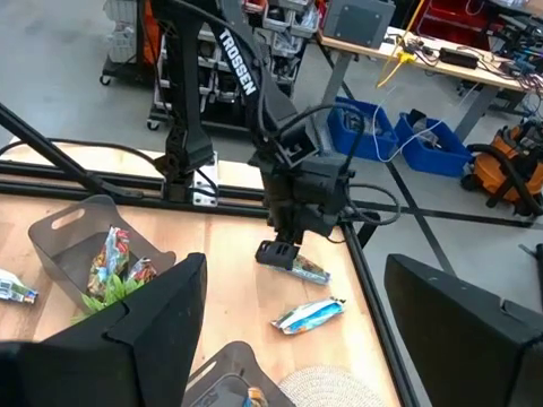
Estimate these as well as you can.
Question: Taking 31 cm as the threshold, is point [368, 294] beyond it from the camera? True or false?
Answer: true

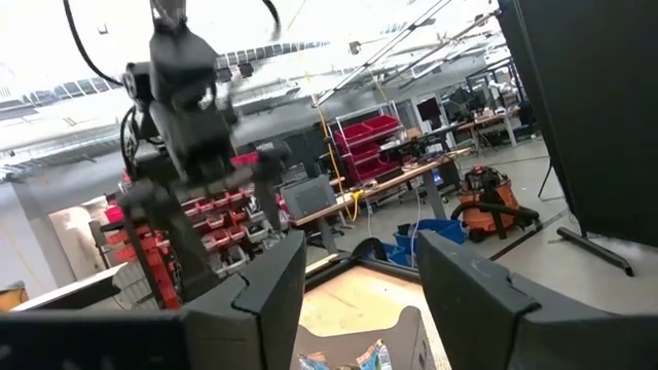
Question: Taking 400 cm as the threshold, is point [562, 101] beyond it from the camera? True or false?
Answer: false

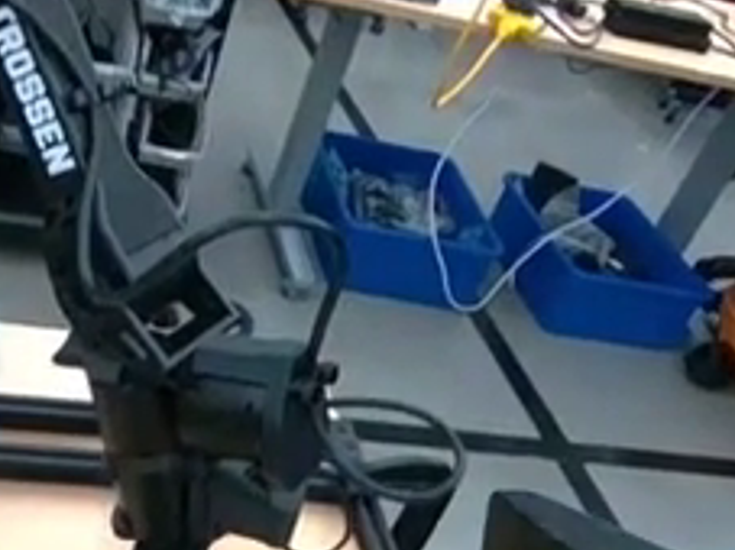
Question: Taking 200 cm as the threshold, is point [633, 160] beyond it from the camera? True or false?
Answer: true

